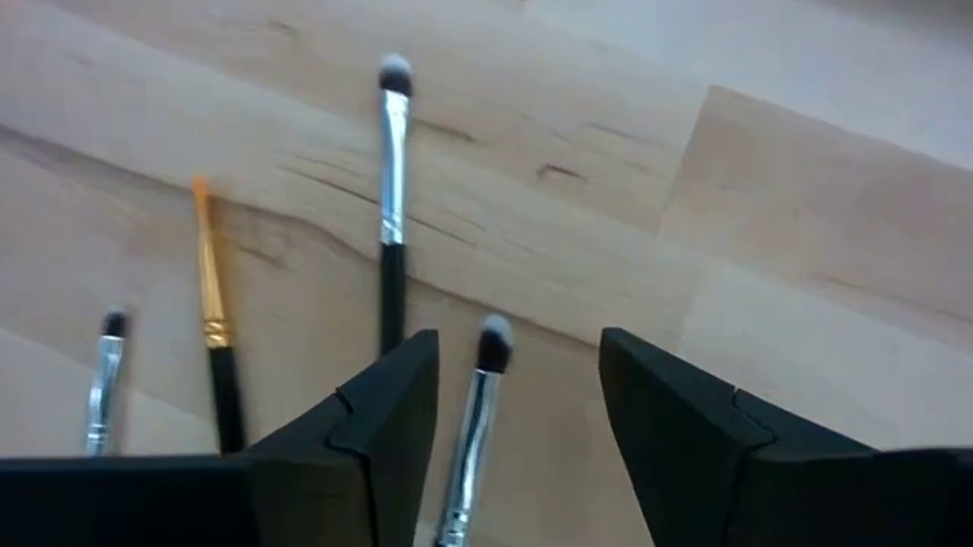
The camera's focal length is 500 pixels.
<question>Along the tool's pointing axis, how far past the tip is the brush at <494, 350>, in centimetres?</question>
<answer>1.2 centimetres.</answer>
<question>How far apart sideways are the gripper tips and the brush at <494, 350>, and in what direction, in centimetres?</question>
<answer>Left 0.8 centimetres.</answer>
